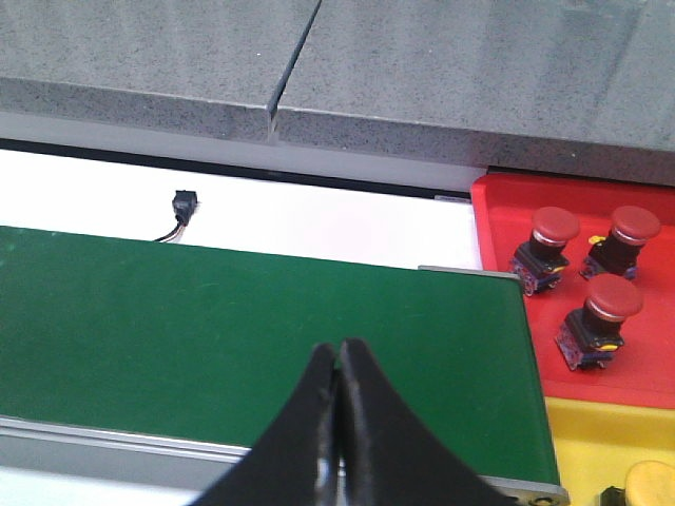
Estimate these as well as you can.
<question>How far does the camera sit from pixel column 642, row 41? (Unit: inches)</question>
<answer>around 26.0 inches</answer>
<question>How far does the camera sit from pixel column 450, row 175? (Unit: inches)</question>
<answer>around 21.4 inches</answer>
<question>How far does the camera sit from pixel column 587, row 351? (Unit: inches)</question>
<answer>around 15.4 inches</answer>
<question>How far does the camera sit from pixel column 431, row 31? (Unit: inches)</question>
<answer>around 25.5 inches</answer>
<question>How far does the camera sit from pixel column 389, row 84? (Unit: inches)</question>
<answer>around 21.3 inches</answer>
